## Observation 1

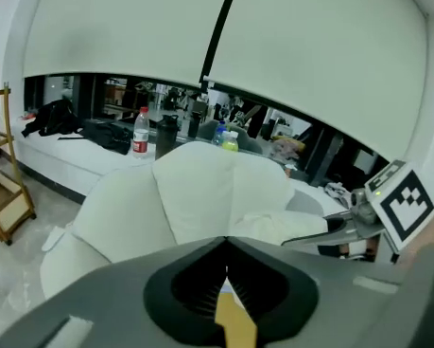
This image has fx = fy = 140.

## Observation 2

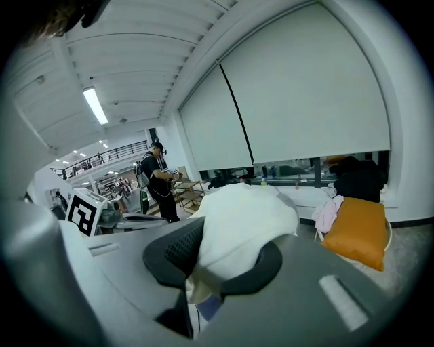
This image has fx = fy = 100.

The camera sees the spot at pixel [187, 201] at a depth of 2.709 meters.
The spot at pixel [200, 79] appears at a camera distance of 1.579 meters.
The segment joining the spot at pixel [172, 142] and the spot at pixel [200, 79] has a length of 1.997 meters.
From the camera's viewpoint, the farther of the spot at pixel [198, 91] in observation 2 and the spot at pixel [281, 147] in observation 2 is the spot at pixel [198, 91] in observation 2.
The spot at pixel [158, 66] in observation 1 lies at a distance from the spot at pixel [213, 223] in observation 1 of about 0.721 meters.
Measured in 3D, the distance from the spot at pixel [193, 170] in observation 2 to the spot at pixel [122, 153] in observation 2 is 6.128 meters.
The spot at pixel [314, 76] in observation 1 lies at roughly 0.536 meters from the camera.
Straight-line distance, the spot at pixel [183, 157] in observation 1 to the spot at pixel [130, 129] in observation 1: 0.656 meters.
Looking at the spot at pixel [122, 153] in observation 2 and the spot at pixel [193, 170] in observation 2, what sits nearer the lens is the spot at pixel [193, 170] in observation 2.
